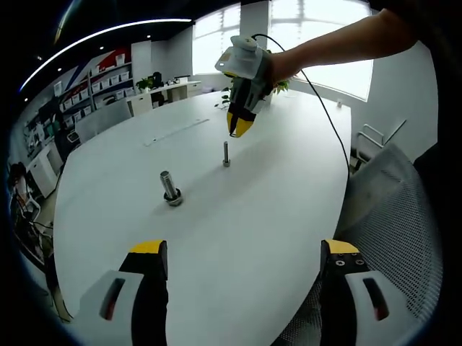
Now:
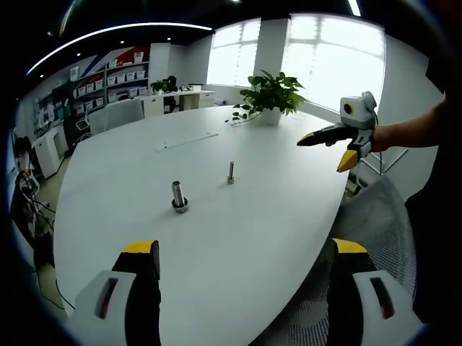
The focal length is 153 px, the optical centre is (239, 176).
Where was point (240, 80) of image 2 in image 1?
hidden
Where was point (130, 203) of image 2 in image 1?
[122, 203]
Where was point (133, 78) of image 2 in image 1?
[118, 81]
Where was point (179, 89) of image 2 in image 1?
[165, 84]
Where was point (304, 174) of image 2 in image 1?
[304, 149]
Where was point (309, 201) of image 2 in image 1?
[313, 176]
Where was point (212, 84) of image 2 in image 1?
[199, 74]
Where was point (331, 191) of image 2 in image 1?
[333, 166]
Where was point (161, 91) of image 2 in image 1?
[147, 88]
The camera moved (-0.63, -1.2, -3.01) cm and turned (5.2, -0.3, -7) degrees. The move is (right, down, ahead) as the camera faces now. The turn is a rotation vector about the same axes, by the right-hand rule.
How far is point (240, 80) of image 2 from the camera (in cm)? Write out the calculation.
Same point in image 1: hidden, so can't triangulate
Depth by eye ≈ 290.3 cm
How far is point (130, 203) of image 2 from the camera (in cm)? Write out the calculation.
Same point in image 1: (122, 203)
Lens distortion: too large to triangulate
Depth by eye ≈ 28.3 cm
